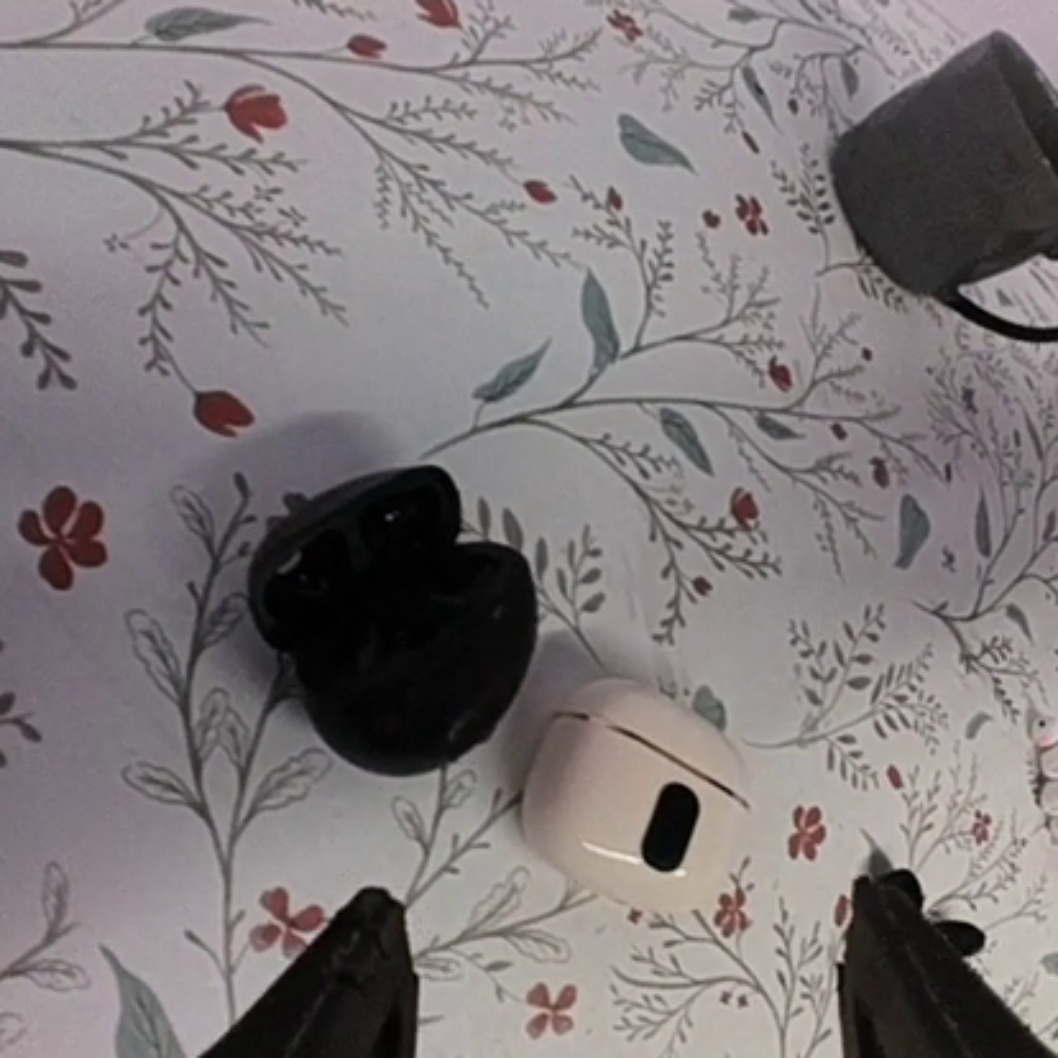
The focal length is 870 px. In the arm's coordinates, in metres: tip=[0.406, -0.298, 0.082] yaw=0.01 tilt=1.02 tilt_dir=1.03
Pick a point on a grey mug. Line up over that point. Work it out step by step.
Grey mug: pixel (967, 157)
Spot straight below the gripper: (364, 877)
Offset right in the image ~ 0.171 m
Offset up in the image ~ 0.231 m
Image right, in the arm's axes = (cos(yaw), sin(yaw)) = (cos(0.01), sin(0.01)) = (1.000, 0.010)
Image up, in the arm's axes = (-sin(yaw), cos(yaw)) = (-0.010, 1.000)
Move = offset right * image right + offset up * image up = 0.171 * (1.000, 0.010) + 0.231 * (-0.010, 1.000) = (0.169, 0.233) m
Target = tip + move = (0.406, -0.298) + (0.169, 0.233) = (0.575, -0.065) m
Distance to move = sqrt(0.169**2 + 0.233**2) = 0.288 m
Lined up before moving (within 0.02 m)? 0.288 >= 0.02, so no
